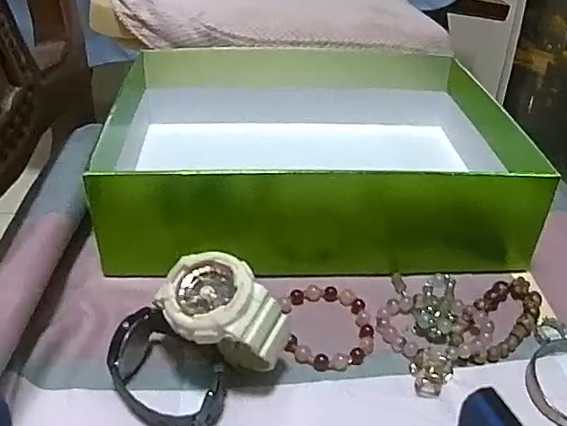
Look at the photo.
Q1. Set the gripper width for the cream watch: how wide is it?
A1. 3.8 cm.

Q2. How far is the cream watch from me, looking through this camera?
A2. 23.8 cm.

Q3. What is the true 3D distance from the green box @ 239,140 to the cream watch @ 210,298?
A3. 24.2 cm.

